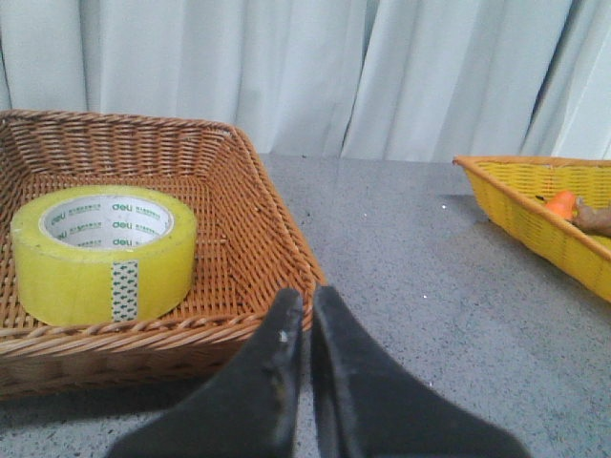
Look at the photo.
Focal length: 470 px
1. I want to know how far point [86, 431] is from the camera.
Around 24.4 cm.
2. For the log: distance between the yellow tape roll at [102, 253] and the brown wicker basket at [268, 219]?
Around 12.6 cm.
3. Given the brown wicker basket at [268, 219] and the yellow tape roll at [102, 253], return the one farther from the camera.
The brown wicker basket.
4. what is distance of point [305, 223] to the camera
Around 49.8 cm.
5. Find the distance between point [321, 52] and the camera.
Around 60.6 cm.
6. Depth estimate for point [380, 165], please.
Around 70.8 cm.
